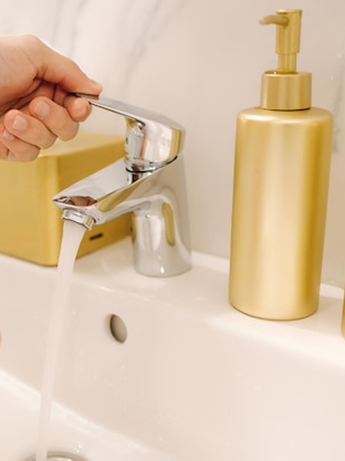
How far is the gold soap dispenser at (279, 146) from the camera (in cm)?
47.1
